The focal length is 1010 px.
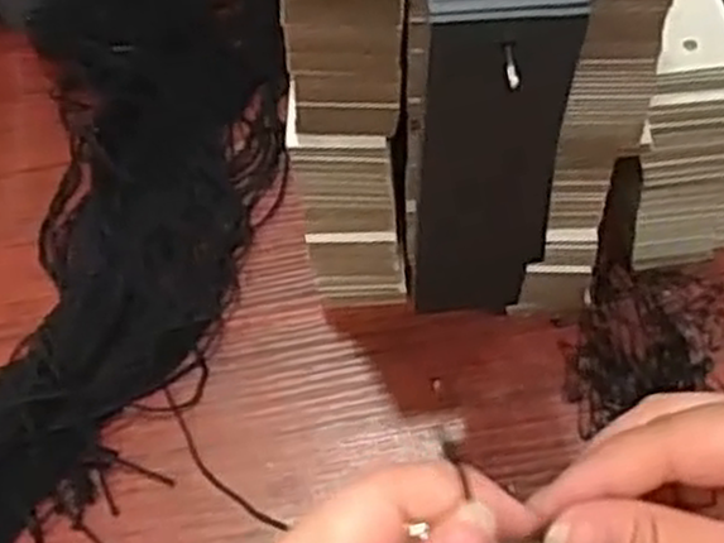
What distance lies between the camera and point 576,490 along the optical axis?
0.883ft

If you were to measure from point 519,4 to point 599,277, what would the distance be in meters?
0.223

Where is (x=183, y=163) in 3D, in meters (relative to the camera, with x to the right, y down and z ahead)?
(-0.074, -0.046, 0.424)

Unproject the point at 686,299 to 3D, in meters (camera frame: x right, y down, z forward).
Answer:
(0.128, 0.011, 0.389)

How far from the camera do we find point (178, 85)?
1.418 feet

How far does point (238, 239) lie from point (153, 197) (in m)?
0.038

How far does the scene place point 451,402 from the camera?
0.381 meters

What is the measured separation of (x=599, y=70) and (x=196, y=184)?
0.205 metres

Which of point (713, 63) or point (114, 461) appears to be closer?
point (713, 63)

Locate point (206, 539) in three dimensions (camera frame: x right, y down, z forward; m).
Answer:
(-0.053, 0.091, 0.363)

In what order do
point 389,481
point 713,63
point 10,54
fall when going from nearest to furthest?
point 389,481, point 713,63, point 10,54

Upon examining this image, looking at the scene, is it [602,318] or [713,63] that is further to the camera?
[602,318]

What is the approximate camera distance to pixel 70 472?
37.6 cm

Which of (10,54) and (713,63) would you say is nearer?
(713,63)

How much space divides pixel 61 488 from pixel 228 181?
0.134m

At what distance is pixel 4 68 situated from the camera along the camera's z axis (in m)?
0.486

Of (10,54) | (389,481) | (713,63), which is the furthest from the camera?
(10,54)

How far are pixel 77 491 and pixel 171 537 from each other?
38 millimetres

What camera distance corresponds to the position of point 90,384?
0.384 meters

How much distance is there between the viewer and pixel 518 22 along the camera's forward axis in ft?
0.628

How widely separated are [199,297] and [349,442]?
0.279 feet

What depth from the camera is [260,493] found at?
0.370 m

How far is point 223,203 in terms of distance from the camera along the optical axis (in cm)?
42.2
